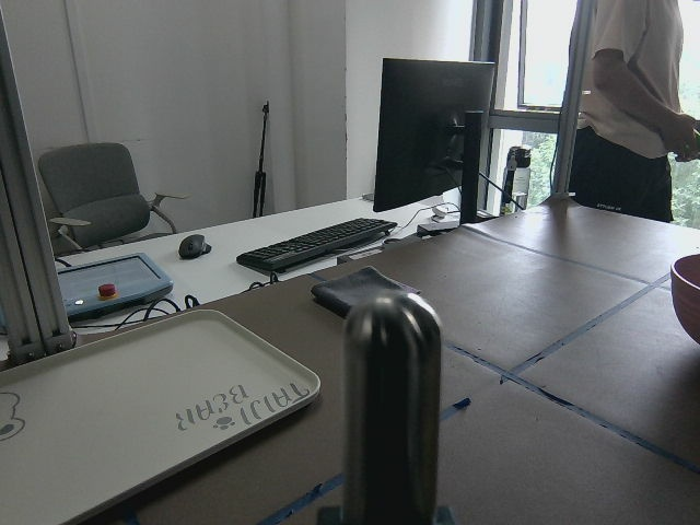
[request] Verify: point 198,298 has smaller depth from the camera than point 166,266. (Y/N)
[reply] Y
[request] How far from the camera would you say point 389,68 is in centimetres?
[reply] roughly 101.2 cm
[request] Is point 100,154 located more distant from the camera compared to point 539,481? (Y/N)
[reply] Y
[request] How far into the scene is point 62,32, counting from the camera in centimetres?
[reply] roughly 224.6 cm
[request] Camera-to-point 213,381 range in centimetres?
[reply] roughly 56.5 cm
